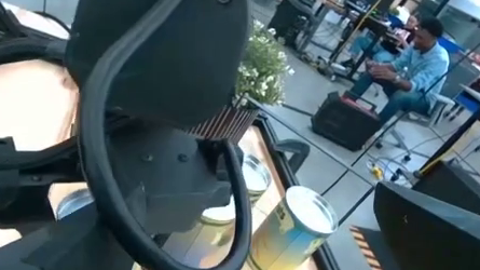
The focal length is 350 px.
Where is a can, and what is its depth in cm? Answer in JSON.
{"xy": [301, 223], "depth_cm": 36.6}
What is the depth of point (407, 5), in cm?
481.3
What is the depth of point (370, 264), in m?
1.950
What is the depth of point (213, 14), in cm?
11.9
